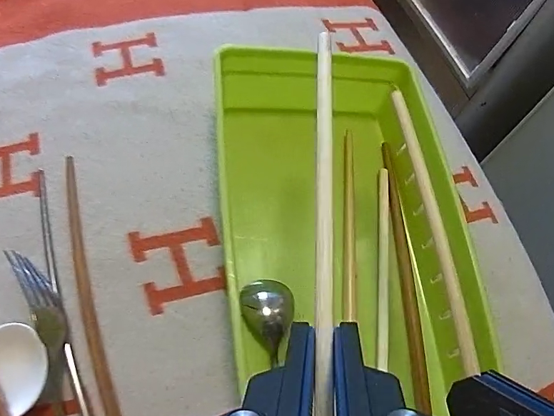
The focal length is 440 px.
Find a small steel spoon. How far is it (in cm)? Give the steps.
Pixel: (267, 302)
Edge pixels: (266, 279), (266, 349)
Size in the image = 349 - 279 = 70 px
Actual size ≈ 3.4 cm
Distance from the camera = focal length · actual size / size in the image = 440 · 3.4 / 70 = 21.4 cm
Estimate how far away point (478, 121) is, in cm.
74.2
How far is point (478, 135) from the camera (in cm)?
77.1
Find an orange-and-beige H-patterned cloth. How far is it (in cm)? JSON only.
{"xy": [96, 67], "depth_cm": 25.0}
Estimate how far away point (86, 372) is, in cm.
17.6
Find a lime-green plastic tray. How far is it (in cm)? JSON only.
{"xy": [267, 89], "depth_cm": 25.2}
